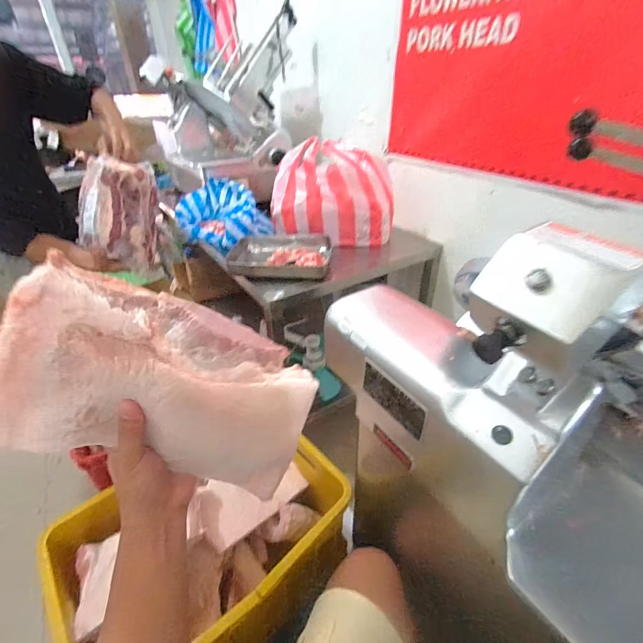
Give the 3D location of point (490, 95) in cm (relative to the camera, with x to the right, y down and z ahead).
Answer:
(45.5, -60.9, 93.7)

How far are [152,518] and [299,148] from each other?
1155 millimetres

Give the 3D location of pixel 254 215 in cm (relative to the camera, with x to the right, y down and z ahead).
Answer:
(-23.5, -37.4, 122.7)

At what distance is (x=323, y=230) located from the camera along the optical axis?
1.165m

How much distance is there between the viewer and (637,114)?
2.298 ft

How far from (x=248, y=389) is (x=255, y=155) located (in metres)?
1.414

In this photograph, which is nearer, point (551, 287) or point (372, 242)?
point (551, 287)

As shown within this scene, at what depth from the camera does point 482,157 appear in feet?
3.307

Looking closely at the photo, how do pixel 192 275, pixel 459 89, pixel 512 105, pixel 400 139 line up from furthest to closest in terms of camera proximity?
1. pixel 192 275
2. pixel 400 139
3. pixel 459 89
4. pixel 512 105

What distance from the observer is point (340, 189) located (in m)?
1.092

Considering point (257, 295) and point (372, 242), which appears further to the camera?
point (372, 242)

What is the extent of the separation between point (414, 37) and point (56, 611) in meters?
1.598

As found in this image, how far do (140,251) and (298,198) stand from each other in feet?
1.730

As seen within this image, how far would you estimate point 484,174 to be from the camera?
1018 mm

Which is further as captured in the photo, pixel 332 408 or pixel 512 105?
pixel 332 408

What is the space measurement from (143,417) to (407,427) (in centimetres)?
34.8

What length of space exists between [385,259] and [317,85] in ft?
2.980

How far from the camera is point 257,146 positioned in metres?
1.515

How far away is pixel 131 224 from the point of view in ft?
2.545

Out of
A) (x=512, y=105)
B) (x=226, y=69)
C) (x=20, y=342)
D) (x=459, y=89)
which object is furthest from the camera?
(x=226, y=69)

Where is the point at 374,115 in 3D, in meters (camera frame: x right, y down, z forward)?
(0.226, -0.871, 1.468)

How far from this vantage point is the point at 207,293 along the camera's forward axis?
2.017m

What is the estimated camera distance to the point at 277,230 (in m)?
1.229
